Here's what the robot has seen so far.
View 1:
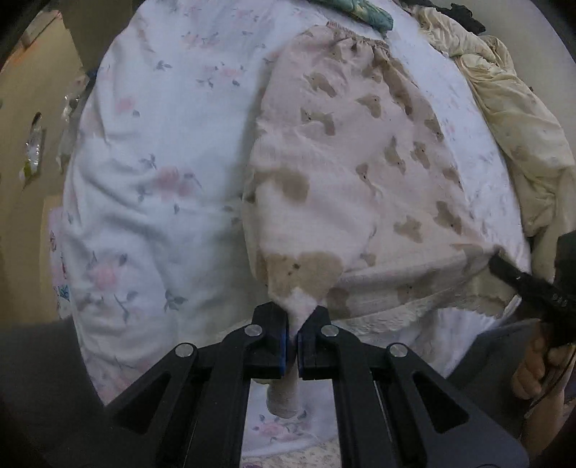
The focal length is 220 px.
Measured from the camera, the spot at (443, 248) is 147 millimeters away.
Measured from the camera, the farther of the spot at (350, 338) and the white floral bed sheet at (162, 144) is the white floral bed sheet at (162, 144).
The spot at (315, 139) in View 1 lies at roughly 185 millimeters from the camera.
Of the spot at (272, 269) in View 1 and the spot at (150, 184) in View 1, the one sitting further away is the spot at (150, 184) in View 1.
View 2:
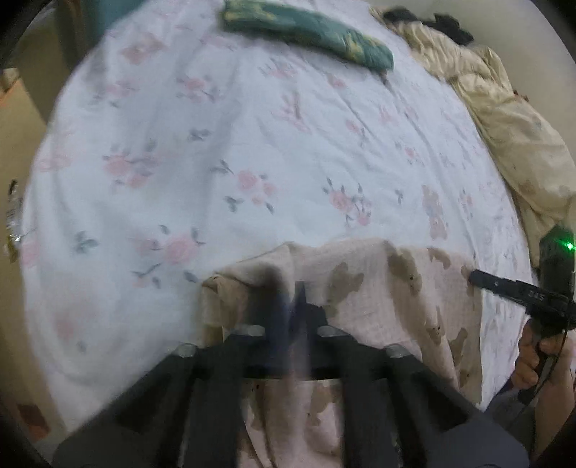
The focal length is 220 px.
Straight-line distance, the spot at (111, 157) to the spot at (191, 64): 144 millimeters.
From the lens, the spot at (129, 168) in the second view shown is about 134 millimeters away.
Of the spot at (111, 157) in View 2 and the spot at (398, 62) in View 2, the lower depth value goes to the spot at (111, 157) in View 2.
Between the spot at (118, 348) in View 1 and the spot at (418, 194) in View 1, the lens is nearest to the spot at (118, 348) in View 1.
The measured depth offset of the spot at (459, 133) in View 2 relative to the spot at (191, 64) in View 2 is 185 millimeters.
